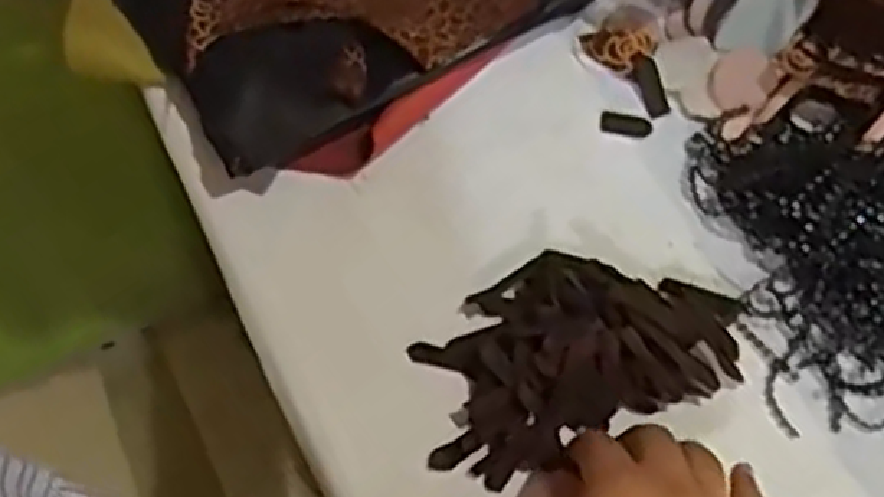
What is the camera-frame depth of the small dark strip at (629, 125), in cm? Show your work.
Opposite edges: (599, 120), (652, 130)
Physical size across the view ≈ 3.0 cm
Apparent size = √((652 − 599)² + (130 − 120)²) = 54 px
Focal length ≈ 1010 px
Depth = focal length × physical size / apparent size = 1010 × 3.0 / 54 = 56.1 cm
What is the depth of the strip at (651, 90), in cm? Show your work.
Opposite edges: (638, 56), (660, 116)
Physical size across the view ≈ 3.5 cm
Apparent size = √((660 − 638)² + (116 − 56)²) = 64 px
Depth = focal length × physical size / apparent size = 1010 × 3.5 / 64 = 55.2 cm
